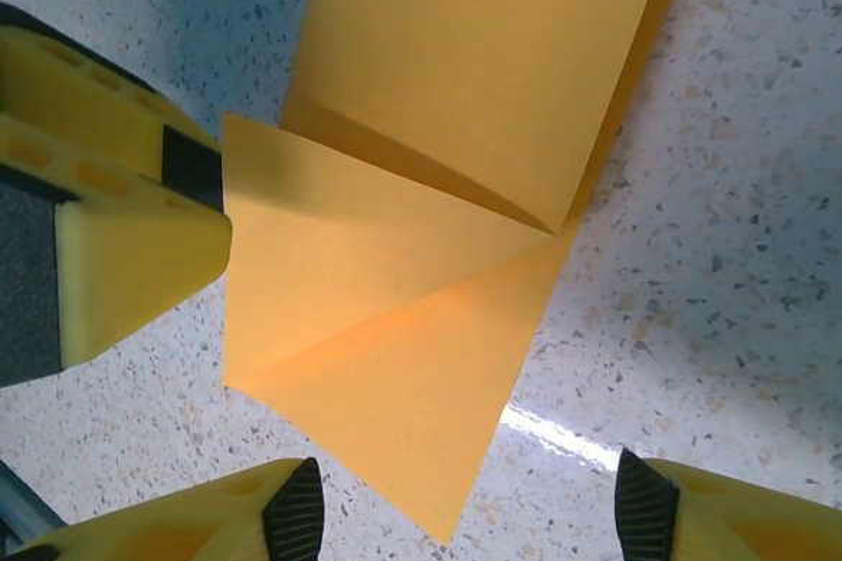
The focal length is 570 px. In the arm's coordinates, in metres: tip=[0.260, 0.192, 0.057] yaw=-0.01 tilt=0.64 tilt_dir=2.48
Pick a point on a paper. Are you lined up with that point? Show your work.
Paper: at (408, 217)
Where the gripper would land, going straight down: (576, 404)
Error right in the image ≈ -0.039 m
Error up in the image ≈ 0.046 m
Image right, in the arm's axes = (cos(yaw), sin(yaw)) = (cos(-0.01), sin(-0.01)) = (1.000, -0.010)
Image up, in the arm's axes = (-sin(yaw), cos(yaw)) = (0.010, 1.000)
Move = error right × image right + error up × image up = -0.039 × (1.000, -0.010) + 0.046 × (0.010, 1.000) = (-0.039, 0.046) m
Target = tip + move = (0.260, 0.192) + (-0.039, 0.046) = (0.221, 0.238) m
Distance to move = √((-0.039)² + 0.046²) = 0.060 m
Lined up (within 0.02 m)? 0.060 ≥ 0.02, so no
